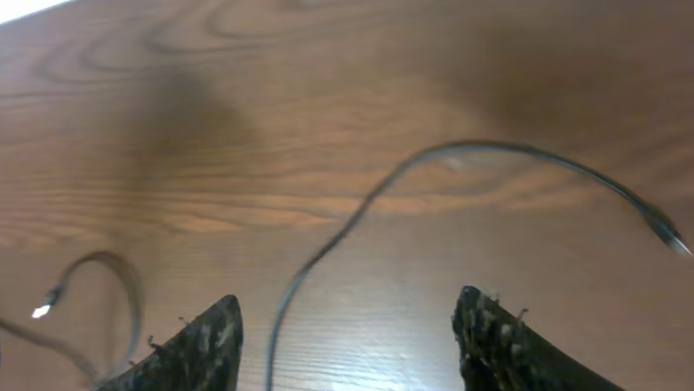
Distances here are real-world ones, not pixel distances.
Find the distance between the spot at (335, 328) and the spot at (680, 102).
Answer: 13.0 in.
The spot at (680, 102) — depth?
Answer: 11.0 in.
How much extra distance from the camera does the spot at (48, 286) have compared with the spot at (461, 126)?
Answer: 4.5 in.
